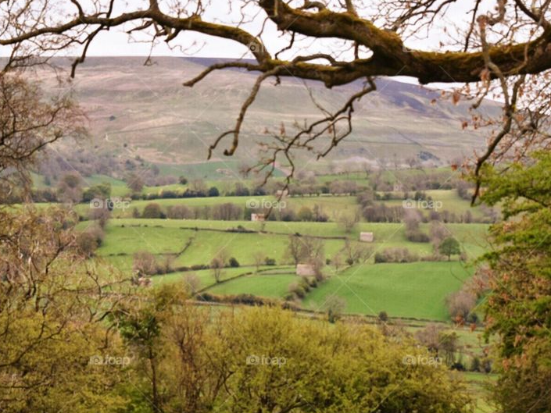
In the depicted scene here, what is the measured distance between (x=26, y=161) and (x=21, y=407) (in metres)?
13.2

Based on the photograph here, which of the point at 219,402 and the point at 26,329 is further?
the point at 219,402

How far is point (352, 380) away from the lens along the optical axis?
4846 centimetres

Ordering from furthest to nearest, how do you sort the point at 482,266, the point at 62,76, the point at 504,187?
the point at 482,266 → the point at 504,187 → the point at 62,76

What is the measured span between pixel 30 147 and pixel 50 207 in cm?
2410

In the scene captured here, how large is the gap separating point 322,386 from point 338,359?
2382 millimetres

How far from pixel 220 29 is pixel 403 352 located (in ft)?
146

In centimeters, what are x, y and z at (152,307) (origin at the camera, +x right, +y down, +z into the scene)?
(-654, 534, 4757)

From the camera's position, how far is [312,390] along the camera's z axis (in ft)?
156

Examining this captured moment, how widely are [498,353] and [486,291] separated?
10.9 feet

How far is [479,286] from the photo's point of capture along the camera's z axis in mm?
28367

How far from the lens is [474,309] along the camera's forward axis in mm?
22480

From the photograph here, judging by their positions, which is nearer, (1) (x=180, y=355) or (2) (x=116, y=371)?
(2) (x=116, y=371)

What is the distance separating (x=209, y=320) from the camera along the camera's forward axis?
169ft

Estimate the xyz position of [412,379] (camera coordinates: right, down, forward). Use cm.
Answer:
(738, 933, 4880)

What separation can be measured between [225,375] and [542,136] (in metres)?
31.8

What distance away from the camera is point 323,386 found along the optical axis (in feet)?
158

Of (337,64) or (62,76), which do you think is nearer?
(337,64)

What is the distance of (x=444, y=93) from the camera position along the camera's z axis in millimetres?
9202

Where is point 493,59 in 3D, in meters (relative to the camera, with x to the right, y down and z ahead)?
(1.77, -1.19, 7.38)

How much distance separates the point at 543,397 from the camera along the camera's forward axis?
3660cm

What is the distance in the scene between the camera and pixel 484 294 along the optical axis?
27126 millimetres

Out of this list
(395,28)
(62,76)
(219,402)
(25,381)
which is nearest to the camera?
(395,28)
